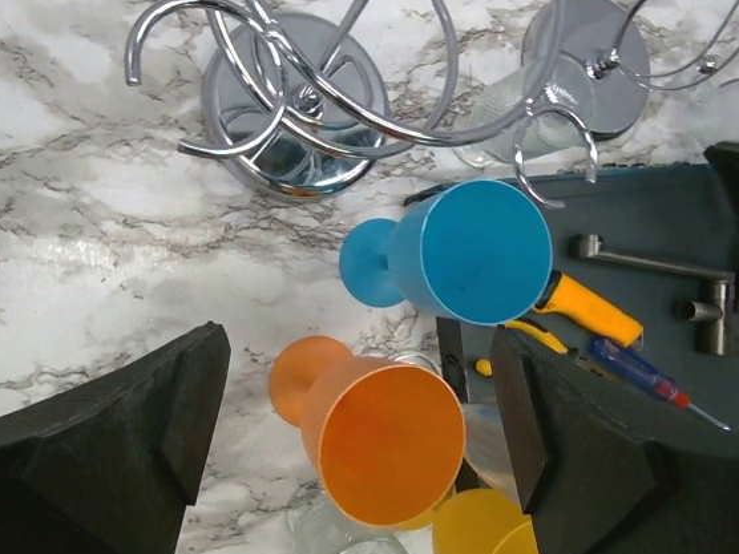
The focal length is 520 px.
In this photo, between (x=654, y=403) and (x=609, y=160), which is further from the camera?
(x=609, y=160)

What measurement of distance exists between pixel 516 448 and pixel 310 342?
1.007 ft

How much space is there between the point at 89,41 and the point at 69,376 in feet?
0.774

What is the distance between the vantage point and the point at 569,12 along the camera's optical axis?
1.610 feet

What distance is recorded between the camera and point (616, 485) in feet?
0.236

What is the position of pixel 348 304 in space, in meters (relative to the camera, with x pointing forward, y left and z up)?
(0.434, 0.017, -0.023)

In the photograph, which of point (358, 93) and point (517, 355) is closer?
point (517, 355)

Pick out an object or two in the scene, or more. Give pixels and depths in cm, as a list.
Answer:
- blue cup [484, 251]: 34.4 cm

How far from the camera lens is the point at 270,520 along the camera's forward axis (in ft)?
1.356

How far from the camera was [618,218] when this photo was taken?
477mm

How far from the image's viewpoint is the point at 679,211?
50.3 cm

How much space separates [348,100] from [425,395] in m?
0.184

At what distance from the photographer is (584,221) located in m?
0.463

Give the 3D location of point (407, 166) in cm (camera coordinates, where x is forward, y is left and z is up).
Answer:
(45.2, -3.3, 9.6)

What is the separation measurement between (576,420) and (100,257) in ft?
1.197

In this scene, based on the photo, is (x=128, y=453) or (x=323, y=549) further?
(x=323, y=549)

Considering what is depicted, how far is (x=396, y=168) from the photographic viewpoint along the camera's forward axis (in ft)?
1.470

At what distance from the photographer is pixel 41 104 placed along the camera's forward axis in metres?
0.358
